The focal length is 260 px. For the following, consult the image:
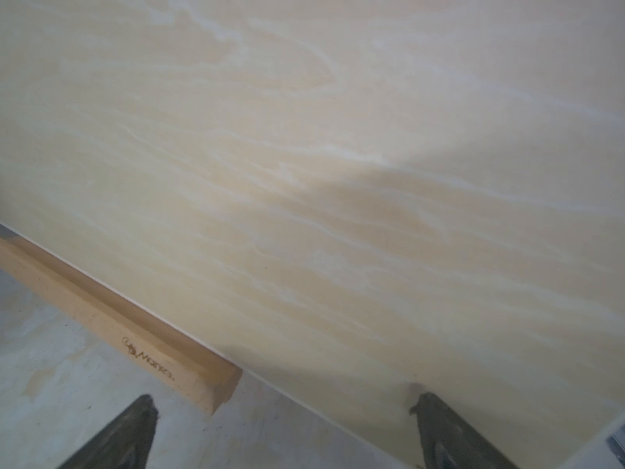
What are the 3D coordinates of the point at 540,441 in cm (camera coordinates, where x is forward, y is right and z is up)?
(9.1, 7.5, -6.4)

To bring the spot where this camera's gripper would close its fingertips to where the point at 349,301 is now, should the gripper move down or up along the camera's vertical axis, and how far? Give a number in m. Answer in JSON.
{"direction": "up", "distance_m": 0.032}

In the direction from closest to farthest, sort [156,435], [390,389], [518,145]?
1. [518,145]
2. [390,389]
3. [156,435]

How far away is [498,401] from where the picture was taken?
3.61 inches

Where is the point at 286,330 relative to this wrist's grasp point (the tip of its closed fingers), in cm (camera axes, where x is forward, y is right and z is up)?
(2.1, -0.4, 1.6)

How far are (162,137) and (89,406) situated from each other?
6.42 inches

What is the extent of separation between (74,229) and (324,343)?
15.9cm

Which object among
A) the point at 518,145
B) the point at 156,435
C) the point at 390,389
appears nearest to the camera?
the point at 518,145

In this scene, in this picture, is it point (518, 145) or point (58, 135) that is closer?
point (518, 145)

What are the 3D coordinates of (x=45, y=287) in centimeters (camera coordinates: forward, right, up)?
(15.2, -17.2, -3.1)

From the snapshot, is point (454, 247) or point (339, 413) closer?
point (454, 247)

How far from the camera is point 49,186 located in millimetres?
139

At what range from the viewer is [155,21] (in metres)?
0.09

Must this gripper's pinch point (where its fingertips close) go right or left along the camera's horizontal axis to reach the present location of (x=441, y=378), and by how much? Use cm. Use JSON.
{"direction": "right", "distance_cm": 5.4}

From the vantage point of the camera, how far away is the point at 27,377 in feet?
0.50

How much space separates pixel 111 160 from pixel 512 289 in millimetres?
161

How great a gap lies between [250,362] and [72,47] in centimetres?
15.1

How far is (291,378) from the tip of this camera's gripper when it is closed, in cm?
3.1

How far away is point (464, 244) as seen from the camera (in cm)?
8.0

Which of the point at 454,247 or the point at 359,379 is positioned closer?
the point at 454,247

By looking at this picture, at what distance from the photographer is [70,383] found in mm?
152

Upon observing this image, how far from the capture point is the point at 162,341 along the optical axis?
133 millimetres

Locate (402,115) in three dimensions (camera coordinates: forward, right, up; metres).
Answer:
(0.074, 0.024, 0.029)

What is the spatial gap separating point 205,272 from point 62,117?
9.8 centimetres

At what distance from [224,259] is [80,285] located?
116 millimetres

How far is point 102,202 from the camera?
127 mm

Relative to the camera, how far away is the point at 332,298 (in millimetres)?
101
